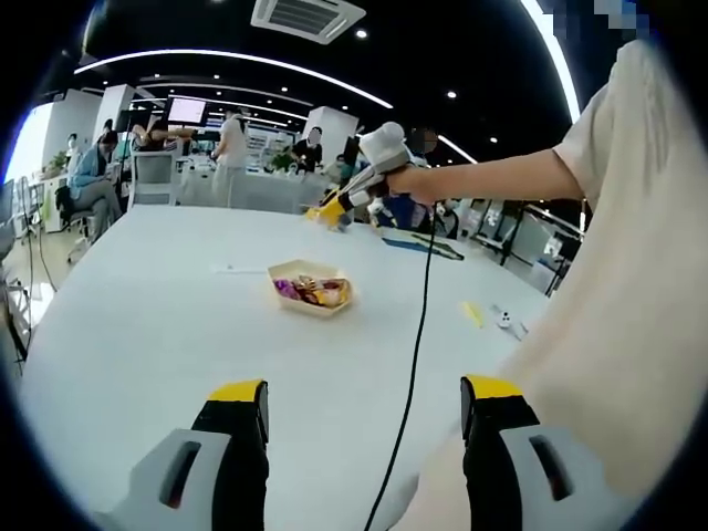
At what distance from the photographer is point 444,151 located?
5058 millimetres

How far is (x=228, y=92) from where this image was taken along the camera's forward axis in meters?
3.991

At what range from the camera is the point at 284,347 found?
0.361 m

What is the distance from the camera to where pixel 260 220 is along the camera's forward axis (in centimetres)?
91.5

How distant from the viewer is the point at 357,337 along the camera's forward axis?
1.456ft

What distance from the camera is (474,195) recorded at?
12.50 inches

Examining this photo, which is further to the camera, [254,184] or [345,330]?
[254,184]

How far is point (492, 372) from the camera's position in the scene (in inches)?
17.43

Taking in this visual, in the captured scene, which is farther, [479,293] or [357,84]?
[357,84]

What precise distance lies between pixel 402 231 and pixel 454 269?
53.6 cm

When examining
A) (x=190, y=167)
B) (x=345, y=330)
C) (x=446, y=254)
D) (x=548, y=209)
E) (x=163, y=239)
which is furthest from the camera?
(x=548, y=209)

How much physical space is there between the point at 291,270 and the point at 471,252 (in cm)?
159.5

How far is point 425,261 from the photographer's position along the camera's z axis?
1.071 metres

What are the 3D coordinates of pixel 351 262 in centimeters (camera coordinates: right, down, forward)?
(-3.1, -2.9, 78.0)

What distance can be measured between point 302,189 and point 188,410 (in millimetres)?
2555

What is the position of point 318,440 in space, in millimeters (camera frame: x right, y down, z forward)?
(-52, 209, 231)

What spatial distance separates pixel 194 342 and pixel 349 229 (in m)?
0.969

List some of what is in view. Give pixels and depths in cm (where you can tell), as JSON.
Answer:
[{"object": "black cable", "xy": [417, 343]}, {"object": "yellow scrap", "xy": [474, 314], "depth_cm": 68.7}, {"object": "container", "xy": [311, 287], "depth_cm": 51.4}]
